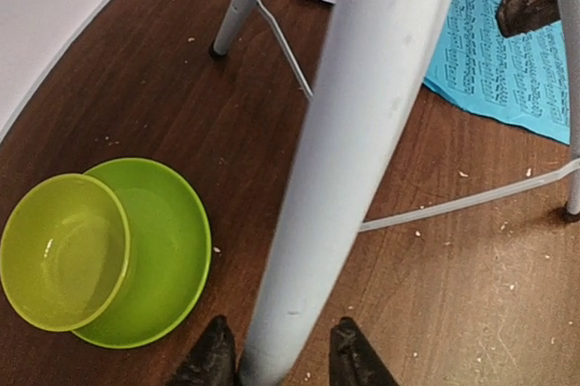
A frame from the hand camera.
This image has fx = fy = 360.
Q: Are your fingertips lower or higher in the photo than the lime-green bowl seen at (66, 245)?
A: Lower.
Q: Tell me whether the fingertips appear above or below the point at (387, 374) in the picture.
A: Above.
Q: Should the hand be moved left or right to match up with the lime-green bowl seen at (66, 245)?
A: Left.
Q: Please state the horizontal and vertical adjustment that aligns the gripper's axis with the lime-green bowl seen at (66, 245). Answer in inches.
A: Left by 6.8 inches; down by 3.4 inches.
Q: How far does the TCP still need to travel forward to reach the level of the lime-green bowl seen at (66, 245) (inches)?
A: Approx. 5.1 inches.
